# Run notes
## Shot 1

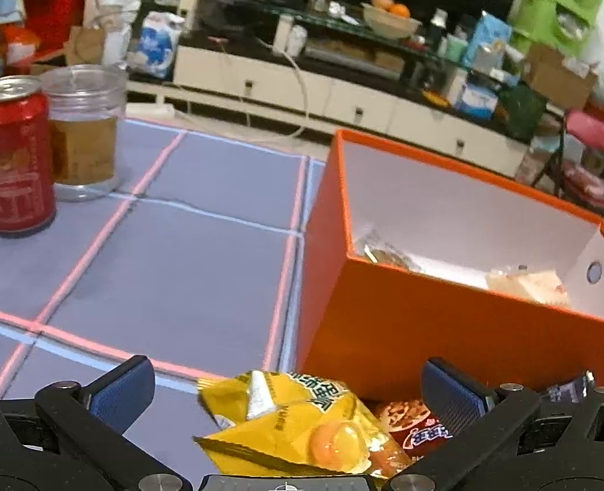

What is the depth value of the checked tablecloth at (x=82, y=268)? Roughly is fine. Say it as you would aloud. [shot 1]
Twenty-nine centimetres.
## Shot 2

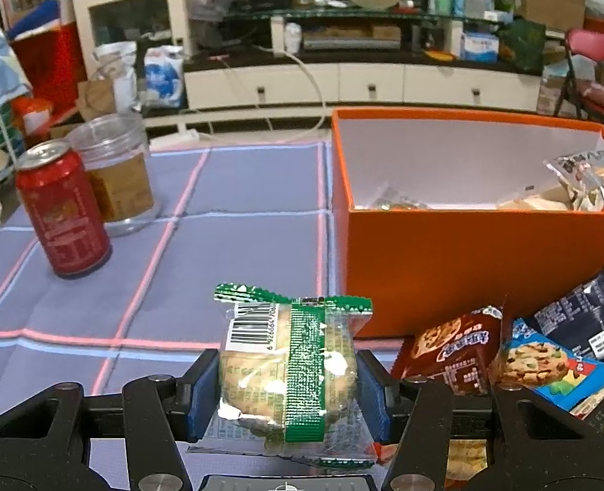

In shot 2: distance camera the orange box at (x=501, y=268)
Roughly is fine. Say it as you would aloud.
Twenty-five centimetres.
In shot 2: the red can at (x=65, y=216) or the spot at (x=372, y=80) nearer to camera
The red can at (x=65, y=216).
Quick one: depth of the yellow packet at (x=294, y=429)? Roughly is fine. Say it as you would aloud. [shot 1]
Fifteen centimetres.
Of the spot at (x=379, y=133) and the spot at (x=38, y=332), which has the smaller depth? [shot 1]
The spot at (x=38, y=332).
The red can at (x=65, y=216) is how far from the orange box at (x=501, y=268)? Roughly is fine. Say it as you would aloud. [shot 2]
Thirty-four centimetres.
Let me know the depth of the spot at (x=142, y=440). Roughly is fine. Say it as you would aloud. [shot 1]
Twenty centimetres.
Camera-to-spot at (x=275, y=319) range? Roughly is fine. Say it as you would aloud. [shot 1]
Thirty centimetres.
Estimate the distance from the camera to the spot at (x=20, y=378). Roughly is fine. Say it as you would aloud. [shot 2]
Twenty-seven centimetres.
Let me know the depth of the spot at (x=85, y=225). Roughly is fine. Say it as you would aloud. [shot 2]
Thirty-five centimetres.
